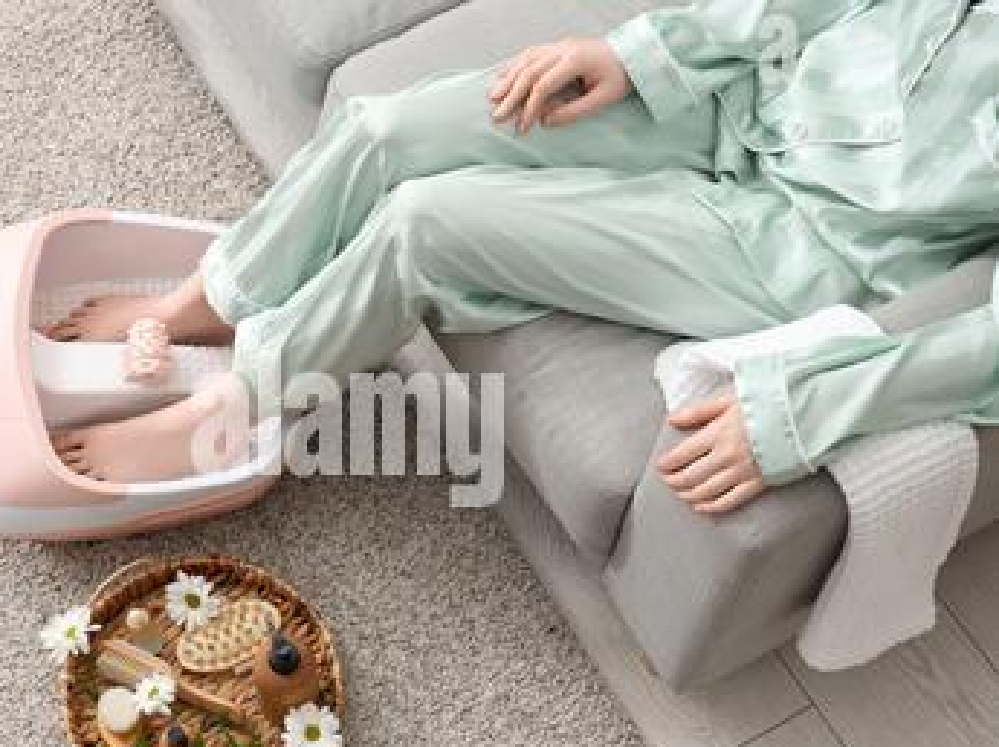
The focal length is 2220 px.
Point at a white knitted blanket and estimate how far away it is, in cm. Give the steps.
Location: (875, 493)
Edges: (763, 331), (930, 626)
Span in pixels = sqrt((930 - 763)**2 + (626 - 331)**2) = 339 px
Real span ~ 41.2 cm
Distance from the camera = focal length * real span / span in pixels = 2220 * 41.2 / 339 = 269.8 cm
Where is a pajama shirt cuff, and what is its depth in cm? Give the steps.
Location: (771, 418)
Edges: (754, 357), (789, 482)
Span in pixels = sqrt((789 - 754)**2 + (482 - 357)**2) = 130 px
Real span ~ 15.2 cm
Distance from the camera = focal length * real span / span in pixels = 2220 * 15.2 / 130 = 259.6 cm
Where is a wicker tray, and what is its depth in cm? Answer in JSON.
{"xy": [227, 684], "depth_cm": 308.7}
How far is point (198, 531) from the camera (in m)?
3.271
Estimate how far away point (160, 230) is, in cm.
326.8
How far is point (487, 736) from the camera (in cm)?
313.3
